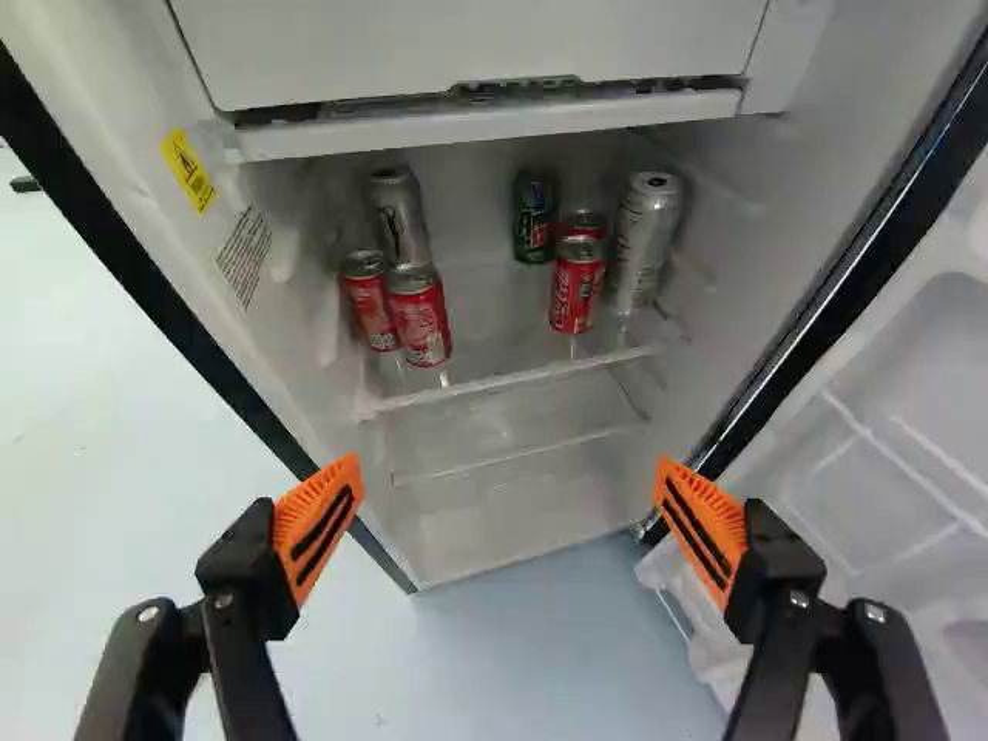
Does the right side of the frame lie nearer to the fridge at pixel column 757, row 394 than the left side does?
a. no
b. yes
b
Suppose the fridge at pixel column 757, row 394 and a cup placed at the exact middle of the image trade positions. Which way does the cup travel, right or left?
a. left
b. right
b
